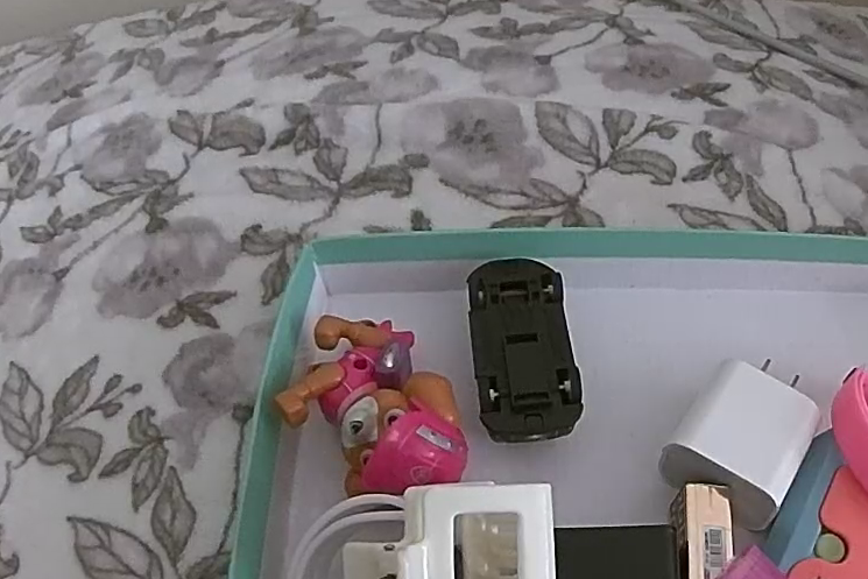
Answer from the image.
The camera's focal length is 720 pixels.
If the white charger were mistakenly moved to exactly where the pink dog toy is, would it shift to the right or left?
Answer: left
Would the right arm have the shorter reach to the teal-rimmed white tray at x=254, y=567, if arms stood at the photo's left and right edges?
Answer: no
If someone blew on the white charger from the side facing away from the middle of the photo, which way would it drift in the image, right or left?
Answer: left
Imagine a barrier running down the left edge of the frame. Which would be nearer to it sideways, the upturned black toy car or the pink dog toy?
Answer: the pink dog toy
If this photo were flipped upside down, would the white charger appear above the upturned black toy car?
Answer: yes
